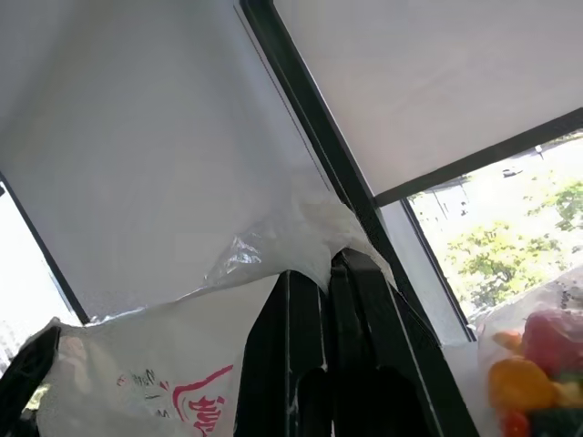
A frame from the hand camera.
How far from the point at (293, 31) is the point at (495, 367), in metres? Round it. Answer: It's about 0.73 metres.
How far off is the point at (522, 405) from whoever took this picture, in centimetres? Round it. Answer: I'd say 36 centimetres.
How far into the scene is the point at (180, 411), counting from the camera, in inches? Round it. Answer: Depth: 6 inches.
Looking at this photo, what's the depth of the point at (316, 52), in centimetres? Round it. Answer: About 78 centimetres.
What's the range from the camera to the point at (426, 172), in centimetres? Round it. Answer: 74 centimetres from the camera.
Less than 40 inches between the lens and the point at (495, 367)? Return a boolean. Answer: true
